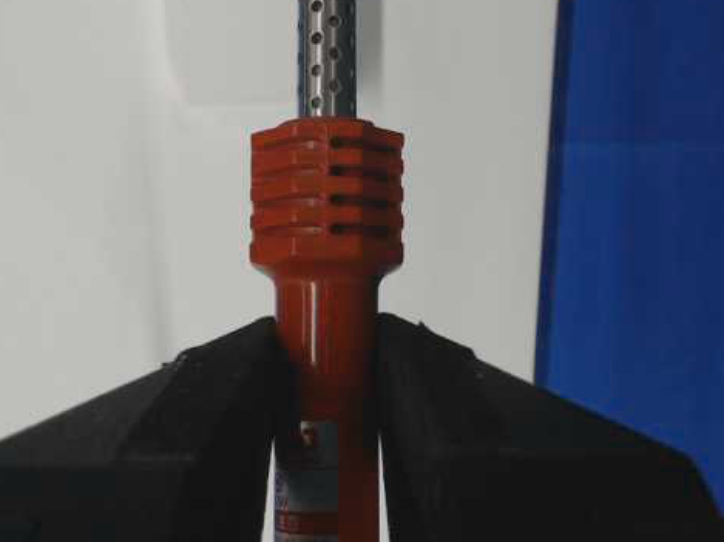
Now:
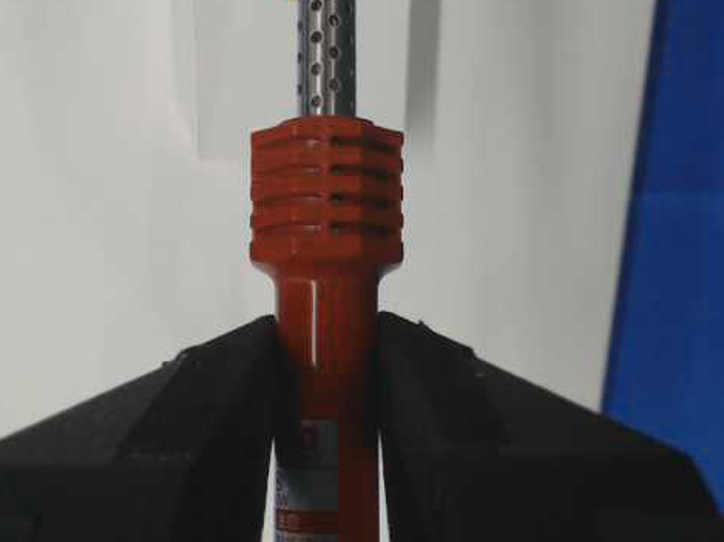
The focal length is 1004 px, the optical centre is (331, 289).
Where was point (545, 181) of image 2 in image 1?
[476, 130]
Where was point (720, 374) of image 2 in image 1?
[641, 301]
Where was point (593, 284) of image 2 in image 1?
[523, 220]
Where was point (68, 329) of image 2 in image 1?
[75, 263]
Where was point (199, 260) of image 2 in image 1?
[185, 201]
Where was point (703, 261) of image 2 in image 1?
[617, 199]
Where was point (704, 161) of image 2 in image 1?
[610, 111]
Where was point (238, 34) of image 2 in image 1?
[212, 6]
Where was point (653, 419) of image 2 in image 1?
[586, 343]
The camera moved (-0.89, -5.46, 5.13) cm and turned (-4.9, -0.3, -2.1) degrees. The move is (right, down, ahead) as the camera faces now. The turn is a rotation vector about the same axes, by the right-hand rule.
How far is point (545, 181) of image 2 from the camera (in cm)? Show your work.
Match in image 1: (476, 130)
Lens distortion: small
Without the rotation = (476, 130) rotated by (4.9, 0.3, 2.1) degrees = (491, 46)
Disparity in y = 46 - 181 = -135 px
Pixels from centre = 46 - 289 = -243 px
Depth = (focal length · move down - pixels from centre · move ahead) / disparity = (1004 · (-5.46) - (-243) · 5.13) / (-135) = (-5481.84 - (-1246.59)) / (-135) = -4235.25 / (-135) = 31.4 cm
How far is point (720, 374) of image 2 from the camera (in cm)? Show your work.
Match in image 1: (641, 301)
Lens distortion: small
Without the rotation = (641, 301) rotated by (4.9, 0.3, 2.1) degrees = (648, 226)
Disparity in y = 226 - 374 = -148 px
Pixels from centre = 226 - 289 = -63 px
Depth = (focal length · move down - pixels from centre · move ahead) / disparity = (1004 · (-5.46) - (-63) · 5.13) / (-148) = (-5481.84 - (-323.19)) / (-148) = -5158.65 / (-148) = 34.9 cm
